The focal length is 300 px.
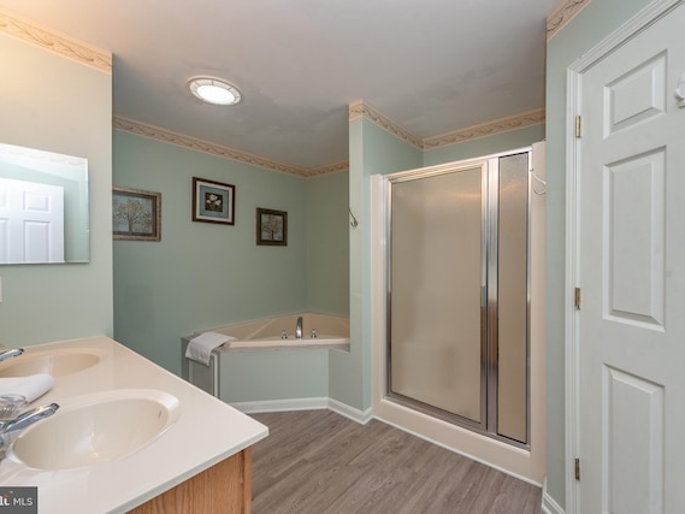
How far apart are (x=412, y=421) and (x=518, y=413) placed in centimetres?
68

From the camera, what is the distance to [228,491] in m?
0.71

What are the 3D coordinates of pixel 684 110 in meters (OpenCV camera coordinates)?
(1.00, -0.43, 0.89)

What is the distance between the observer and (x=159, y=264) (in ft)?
8.49

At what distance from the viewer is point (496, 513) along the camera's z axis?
4.64ft

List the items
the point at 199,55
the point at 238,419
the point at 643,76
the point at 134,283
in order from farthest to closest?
the point at 134,283 > the point at 199,55 > the point at 643,76 > the point at 238,419

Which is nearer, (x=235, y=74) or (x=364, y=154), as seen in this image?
(x=235, y=74)

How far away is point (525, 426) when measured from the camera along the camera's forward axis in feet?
5.43

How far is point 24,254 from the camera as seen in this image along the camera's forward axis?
133 centimetres

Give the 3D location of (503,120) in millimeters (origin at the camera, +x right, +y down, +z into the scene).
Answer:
(1293, -1092, 2426)

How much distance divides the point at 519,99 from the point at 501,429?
2155mm

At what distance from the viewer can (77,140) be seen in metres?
1.47

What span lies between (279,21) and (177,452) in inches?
66.7

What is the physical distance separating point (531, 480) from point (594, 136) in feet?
5.56

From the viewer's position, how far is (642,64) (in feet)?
3.28

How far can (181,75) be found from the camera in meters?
1.81

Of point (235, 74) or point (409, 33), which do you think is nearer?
point (409, 33)

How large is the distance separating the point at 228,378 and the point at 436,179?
211cm

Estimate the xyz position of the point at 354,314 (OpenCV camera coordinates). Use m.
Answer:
(0.09, 0.43, 2.26)

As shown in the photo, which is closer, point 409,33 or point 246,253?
point 409,33

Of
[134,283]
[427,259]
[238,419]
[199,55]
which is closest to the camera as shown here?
[238,419]

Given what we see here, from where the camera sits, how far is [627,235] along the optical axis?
1038 mm

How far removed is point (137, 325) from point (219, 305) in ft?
2.30
